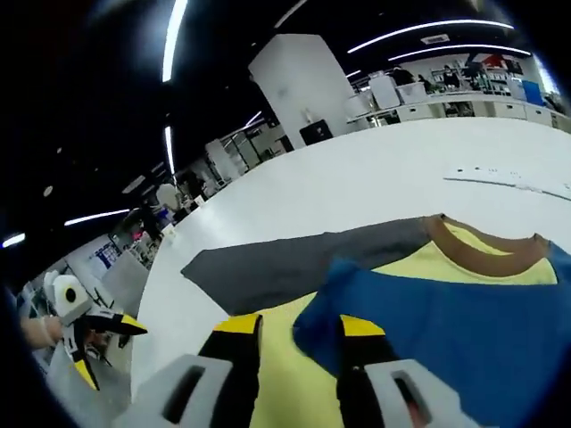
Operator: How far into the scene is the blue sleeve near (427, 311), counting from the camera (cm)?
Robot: About 9 centimeters
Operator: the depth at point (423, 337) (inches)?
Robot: About 3 inches
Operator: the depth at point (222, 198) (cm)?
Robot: About 101 centimeters
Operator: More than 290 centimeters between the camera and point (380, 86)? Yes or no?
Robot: No
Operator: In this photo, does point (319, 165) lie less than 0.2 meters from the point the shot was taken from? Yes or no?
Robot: No
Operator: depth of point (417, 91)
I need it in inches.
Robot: About 48 inches
